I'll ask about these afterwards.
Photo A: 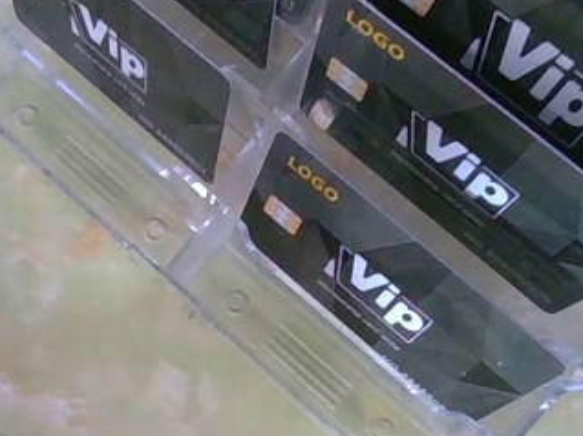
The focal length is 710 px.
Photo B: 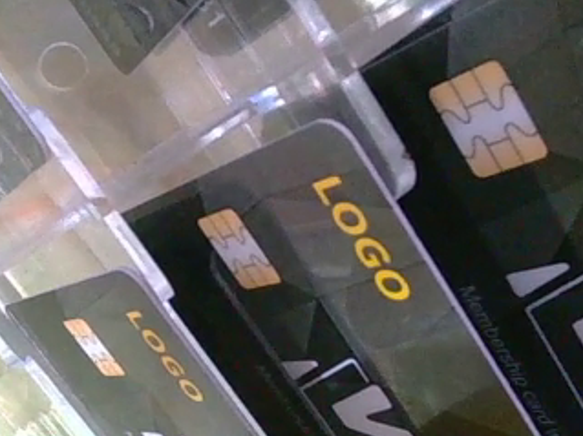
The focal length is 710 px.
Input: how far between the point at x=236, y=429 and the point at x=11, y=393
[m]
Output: 0.08 m
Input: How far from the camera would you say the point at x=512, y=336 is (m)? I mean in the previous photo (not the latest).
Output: 0.16 m
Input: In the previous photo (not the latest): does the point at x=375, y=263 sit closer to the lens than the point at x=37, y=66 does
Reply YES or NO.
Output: YES
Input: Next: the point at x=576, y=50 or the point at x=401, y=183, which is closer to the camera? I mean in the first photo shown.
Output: the point at x=576, y=50
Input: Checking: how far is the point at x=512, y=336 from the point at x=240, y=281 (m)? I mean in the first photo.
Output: 0.10 m
